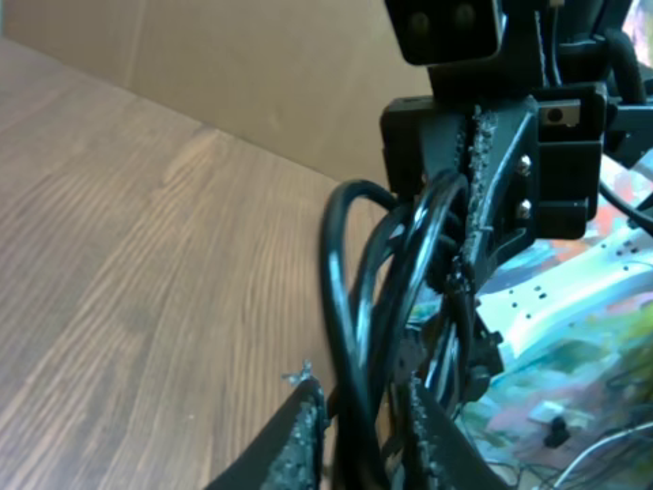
The estimated depth of the spot at (465, 153) from the camera is 17.9 cm.
Relative to the camera, the spot at (505, 406) sits at a depth of 145.3 cm.
The spot at (19, 279) and the spot at (99, 400) sit about 16.1 cm from each other.
Seen from the camera, the spot at (86, 434) lies at a depth of 38.9 cm.
Between the spot at (638, 353) and the spot at (19, 279), the object deeper in the scene is the spot at (638, 353).
